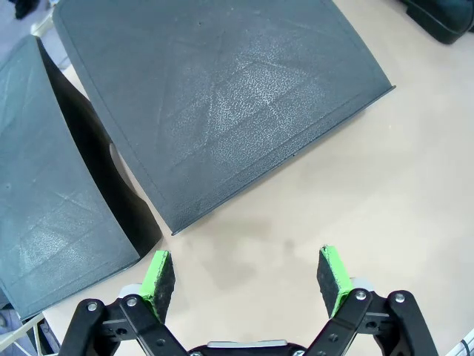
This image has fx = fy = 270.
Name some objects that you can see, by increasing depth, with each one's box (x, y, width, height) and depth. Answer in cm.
- black plastic object: [53, 0, 339, 233], 18.7 cm
- black plastic object: [0, 36, 161, 282], 19.6 cm

